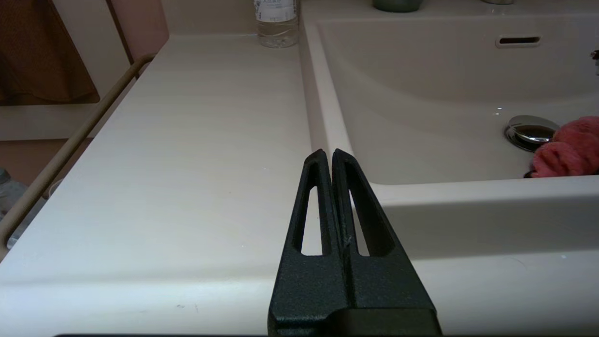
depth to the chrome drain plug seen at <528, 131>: 16in
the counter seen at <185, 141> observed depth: 13in
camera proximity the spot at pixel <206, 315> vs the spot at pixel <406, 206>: the spot at pixel <406, 206>
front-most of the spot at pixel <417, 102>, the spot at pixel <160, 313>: the spot at pixel <160, 313>
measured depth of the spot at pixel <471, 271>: 7in
